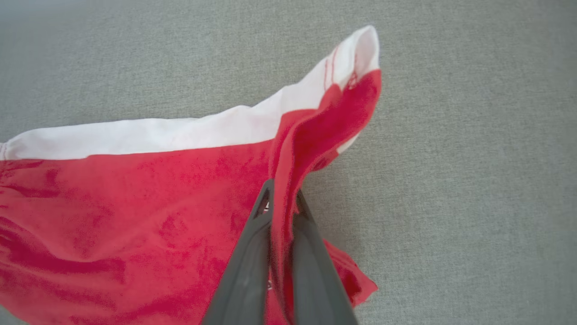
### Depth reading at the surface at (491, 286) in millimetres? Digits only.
142

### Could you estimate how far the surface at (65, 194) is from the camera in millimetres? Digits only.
163

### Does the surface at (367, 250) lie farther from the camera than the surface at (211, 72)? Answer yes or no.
no

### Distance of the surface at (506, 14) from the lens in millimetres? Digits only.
177

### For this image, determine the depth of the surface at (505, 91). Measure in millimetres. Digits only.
163

